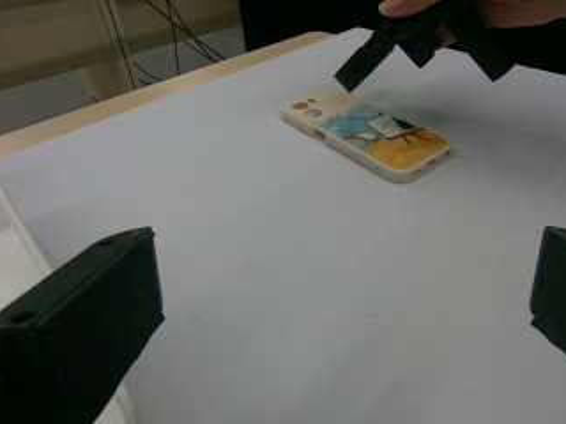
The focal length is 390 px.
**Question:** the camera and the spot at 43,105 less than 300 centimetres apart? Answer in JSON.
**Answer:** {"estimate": true}

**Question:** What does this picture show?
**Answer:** A phone case with a painted design lies on a white tabletop, with a hand holding a black object above it, the edge of a white object at the left and dark gripper jaws at the sides.

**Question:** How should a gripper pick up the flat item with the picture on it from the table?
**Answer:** Grip it gently by its two long side edges, keeping clear of the person's hand and the black object above it.

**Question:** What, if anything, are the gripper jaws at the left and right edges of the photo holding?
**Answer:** The jaws are open and holding nothing.

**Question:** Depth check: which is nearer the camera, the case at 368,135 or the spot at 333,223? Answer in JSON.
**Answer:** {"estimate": "spot at 333,223"}

